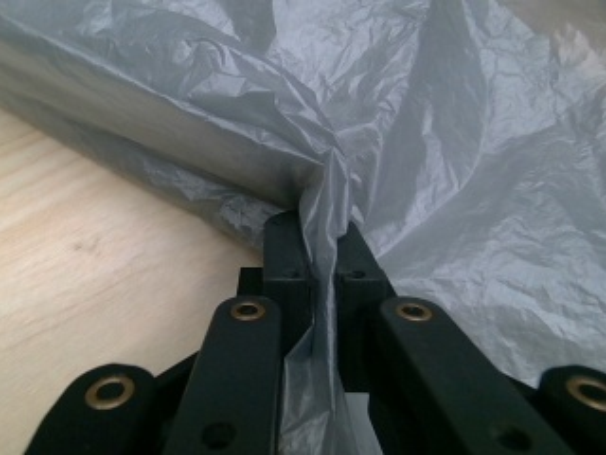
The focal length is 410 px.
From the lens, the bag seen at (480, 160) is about 13.3 cm away.
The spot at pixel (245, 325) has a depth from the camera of 6.9 cm.
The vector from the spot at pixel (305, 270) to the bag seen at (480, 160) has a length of 8.0 cm.
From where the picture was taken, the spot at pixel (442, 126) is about 13.5 cm away.
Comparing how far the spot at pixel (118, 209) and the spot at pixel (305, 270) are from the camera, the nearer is the spot at pixel (305, 270).
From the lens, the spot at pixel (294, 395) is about 8.1 cm away.
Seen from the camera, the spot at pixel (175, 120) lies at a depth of 9.5 cm.
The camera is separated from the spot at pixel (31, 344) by 9.7 cm.
